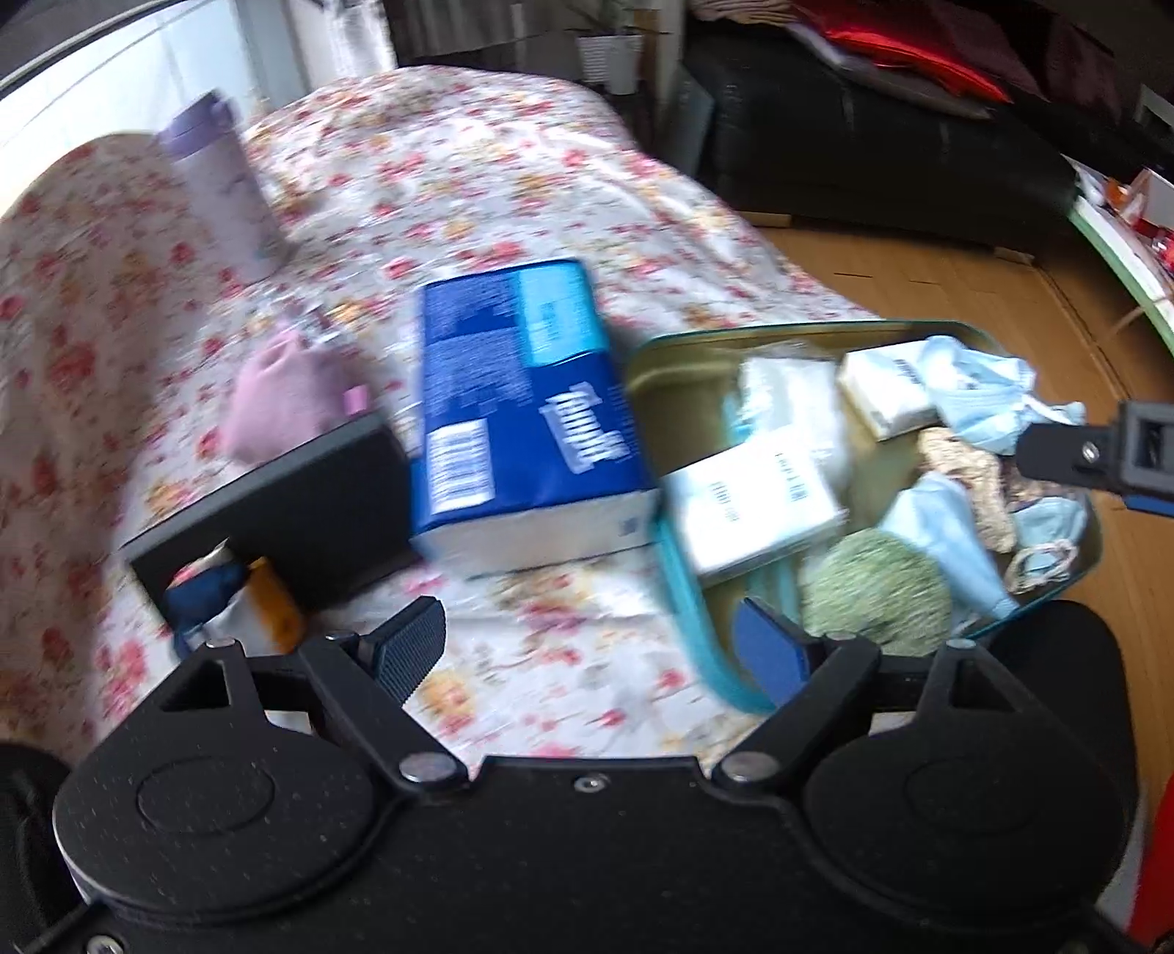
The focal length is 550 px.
Operator: Give the 3D coordinates of the lilac bottle relative to the camera origin, in cm, with the axis convention x right, y forward, z up.
Robot: (-31.4, 29.3, 27.3)
Operator: Where in 3D space is the pink pouch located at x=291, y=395, relative to the camera? Use the camera axes x right, y forward, z up and give the answer in cm.
Robot: (-16.8, 27.2, 4.6)
Operator: in camera coordinates (x right, y forward, z up), what is the position of the blue tissue pack? use cm.
Robot: (-2.4, 22.2, 0.3)
Operator: Using a camera-centered coordinate system with x right, y forward, z up, where is the green fuzzy ball, in cm?
Robot: (10.8, 18.6, -4.2)
